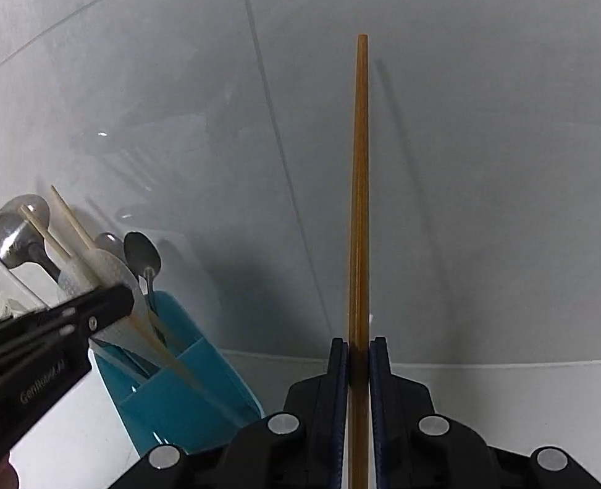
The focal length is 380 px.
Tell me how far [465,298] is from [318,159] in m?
0.146

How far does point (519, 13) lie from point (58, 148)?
0.310 meters

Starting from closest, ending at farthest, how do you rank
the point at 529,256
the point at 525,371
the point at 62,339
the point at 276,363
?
the point at 62,339, the point at 529,256, the point at 525,371, the point at 276,363

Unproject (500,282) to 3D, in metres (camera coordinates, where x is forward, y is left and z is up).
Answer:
(0.234, -0.136, -0.025)

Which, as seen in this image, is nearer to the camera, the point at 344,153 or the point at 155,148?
the point at 344,153

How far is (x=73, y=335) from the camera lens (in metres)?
0.129

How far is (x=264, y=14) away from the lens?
0.515ft

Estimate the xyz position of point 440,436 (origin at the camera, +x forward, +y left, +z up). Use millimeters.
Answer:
(70, -29, -41)

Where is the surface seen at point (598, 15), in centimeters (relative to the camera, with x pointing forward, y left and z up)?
(10.8, -12.7, 10.7)

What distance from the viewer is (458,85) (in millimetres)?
157

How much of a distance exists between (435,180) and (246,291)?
0.176 meters

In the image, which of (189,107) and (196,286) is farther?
(196,286)

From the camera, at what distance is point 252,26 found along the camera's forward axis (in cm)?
16.2

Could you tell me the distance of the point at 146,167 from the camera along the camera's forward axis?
240 millimetres

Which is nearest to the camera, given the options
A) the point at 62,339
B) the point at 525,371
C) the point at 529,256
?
the point at 62,339

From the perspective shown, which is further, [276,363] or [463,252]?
[276,363]

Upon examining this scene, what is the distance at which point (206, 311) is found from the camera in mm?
344

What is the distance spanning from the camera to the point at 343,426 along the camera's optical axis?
0.275ft

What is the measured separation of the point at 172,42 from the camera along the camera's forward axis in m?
0.176

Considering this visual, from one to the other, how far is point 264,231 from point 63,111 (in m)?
0.174

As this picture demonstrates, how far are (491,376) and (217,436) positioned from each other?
9.48 inches

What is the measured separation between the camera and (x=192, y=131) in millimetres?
213

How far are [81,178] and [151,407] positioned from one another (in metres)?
0.178
